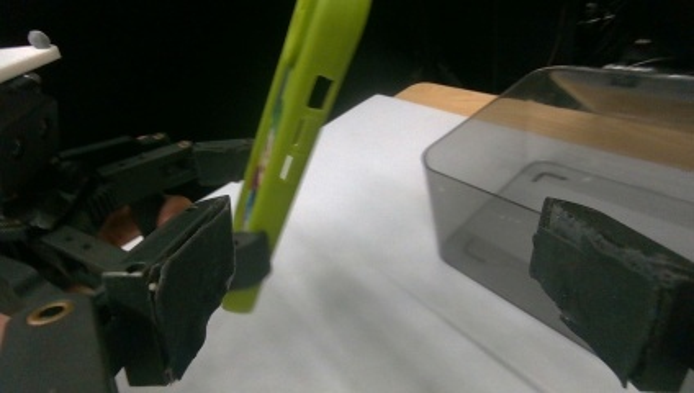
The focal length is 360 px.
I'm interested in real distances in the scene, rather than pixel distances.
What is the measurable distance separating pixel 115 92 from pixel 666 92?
2.629 ft

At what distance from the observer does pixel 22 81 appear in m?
0.157

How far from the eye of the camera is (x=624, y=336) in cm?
6.5

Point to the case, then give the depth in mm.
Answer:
(306,105), 117 mm

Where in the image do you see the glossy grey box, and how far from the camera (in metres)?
[555,189], 0.326 metres

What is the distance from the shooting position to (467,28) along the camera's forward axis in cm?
137.7

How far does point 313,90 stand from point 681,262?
0.328 feet

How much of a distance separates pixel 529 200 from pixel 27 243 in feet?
1.138

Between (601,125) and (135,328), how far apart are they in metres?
0.365

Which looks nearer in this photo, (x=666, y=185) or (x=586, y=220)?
(x=586, y=220)

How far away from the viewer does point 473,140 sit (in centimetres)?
28.4

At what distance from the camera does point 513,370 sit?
221 millimetres

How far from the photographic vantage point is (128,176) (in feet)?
0.592

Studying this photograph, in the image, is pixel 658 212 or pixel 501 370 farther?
pixel 658 212

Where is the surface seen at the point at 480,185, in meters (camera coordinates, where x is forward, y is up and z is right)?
(0.318, 0.009, 0.120)

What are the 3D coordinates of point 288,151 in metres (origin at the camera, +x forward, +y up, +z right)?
(0.123, 0.015, -0.020)

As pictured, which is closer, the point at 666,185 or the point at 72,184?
the point at 72,184

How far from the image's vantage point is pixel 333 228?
0.364 metres

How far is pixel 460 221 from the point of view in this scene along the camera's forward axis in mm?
245
